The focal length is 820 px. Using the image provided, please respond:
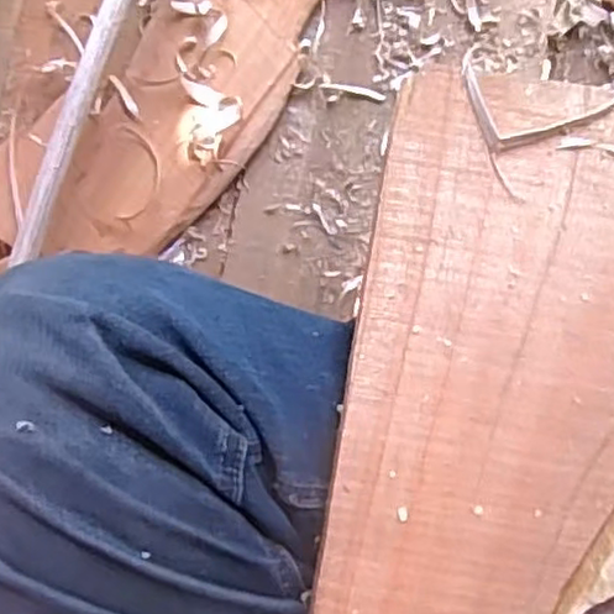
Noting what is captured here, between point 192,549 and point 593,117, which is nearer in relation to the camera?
point 192,549

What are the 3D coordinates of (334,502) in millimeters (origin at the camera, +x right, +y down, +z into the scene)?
(11, 75, 320)

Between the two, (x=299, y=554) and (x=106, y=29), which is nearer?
(x=299, y=554)

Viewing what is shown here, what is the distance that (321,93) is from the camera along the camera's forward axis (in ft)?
1.73

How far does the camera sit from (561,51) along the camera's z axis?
0.51m

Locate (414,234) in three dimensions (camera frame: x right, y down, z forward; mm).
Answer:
(46, -31, 344)

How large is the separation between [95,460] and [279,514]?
0.245 ft

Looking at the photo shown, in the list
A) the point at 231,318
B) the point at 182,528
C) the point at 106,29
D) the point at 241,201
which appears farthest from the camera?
the point at 241,201

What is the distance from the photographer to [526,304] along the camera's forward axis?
1.107 ft

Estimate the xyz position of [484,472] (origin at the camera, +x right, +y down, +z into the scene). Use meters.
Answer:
(0.070, 0.065, 0.322)

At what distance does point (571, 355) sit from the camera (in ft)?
1.09

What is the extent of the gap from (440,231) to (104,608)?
19.9 centimetres

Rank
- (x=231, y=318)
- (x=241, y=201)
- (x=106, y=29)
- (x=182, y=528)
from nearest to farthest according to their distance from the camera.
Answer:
(x=182, y=528)
(x=231, y=318)
(x=106, y=29)
(x=241, y=201)

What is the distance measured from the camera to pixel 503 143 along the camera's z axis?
1.154 ft

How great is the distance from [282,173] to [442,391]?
246mm

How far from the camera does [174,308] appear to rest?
0.33 m

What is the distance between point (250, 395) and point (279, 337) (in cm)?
3.5

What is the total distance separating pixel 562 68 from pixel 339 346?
28.1 centimetres

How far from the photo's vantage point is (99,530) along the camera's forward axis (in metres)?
0.31

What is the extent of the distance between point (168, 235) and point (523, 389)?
0.28 metres

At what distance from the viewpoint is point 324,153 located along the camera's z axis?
1.735ft

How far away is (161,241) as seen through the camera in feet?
1.74

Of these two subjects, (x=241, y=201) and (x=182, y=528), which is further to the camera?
(x=241, y=201)
